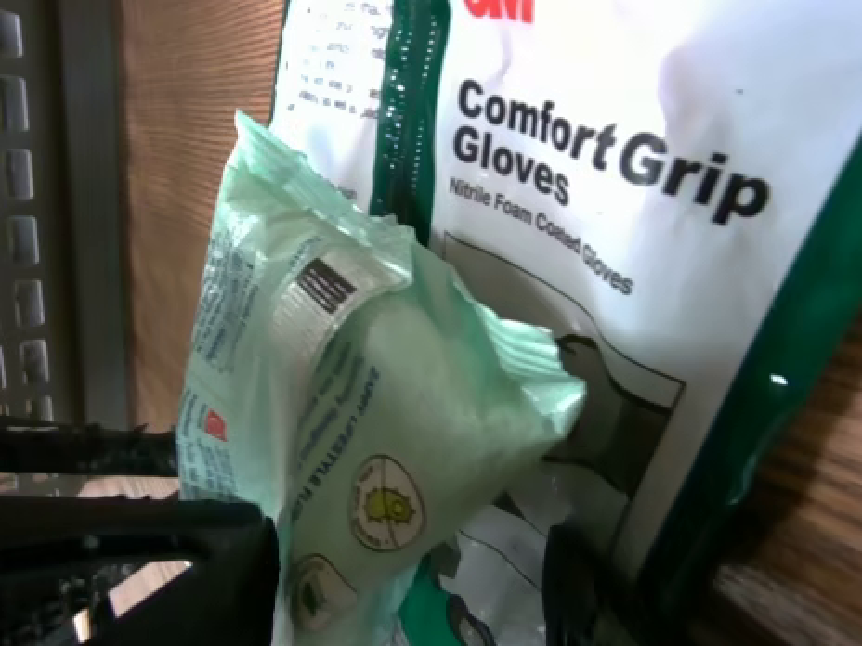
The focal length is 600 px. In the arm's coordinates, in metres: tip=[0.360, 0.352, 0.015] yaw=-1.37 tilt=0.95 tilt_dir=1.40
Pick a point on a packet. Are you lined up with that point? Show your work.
Packet: pixel (376, 400)
Where the gripper would land, going straight down: (409, 554)
Error right in the image: about 0.004 m
Error up in the image: about 0.027 m
Image right, in the arm's axes = (cos(yaw), sin(yaw)) = (cos(-1.37), sin(-1.37)) = (0.199, -0.980)
Image up, in the arm's axes = (-sin(yaw), cos(yaw)) = (0.980, 0.199)
Move = error right * image right + error up * image up = 0.004 * (0.199, -0.980) + 0.027 * (0.980, 0.199) = (0.027, 0.001) m
New position = tip + move = (0.360, 0.352) + (0.027, 0.001) = (0.387, 0.353) m
Distance to move = sqrt(0.027^2 + 0.001^2) = 0.027 m
Lined up (within 0.02 m)? 0.027 >= 0.02, so no
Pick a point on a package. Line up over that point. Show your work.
Package: pixel (649, 156)
Where the gripper would land, going straight down: (409, 554)
Error right in the image: about 0.030 m
Error up in the image: about 0.058 m
Image right, in the arm's axes = (cos(yaw), sin(yaw)) = (cos(-1.37), sin(-1.37)) = (0.199, -0.980)
Image up, in the arm's axes = (-sin(yaw), cos(yaw)) = (0.980, 0.199)
Move = error right * image right + error up * image up = 0.030 * (0.199, -0.980) + 0.058 * (0.980, 0.199) = (0.063, -0.018) m
New position = tip + move = (0.360, 0.352) + (0.063, -0.018) = (0.423, 0.334) m
Distance to move = sqrt(0.063^2 + (-0.018)^2) = 0.066 m
Lined up before the move (within 0.02 m)? 0.066 >= 0.02, so no
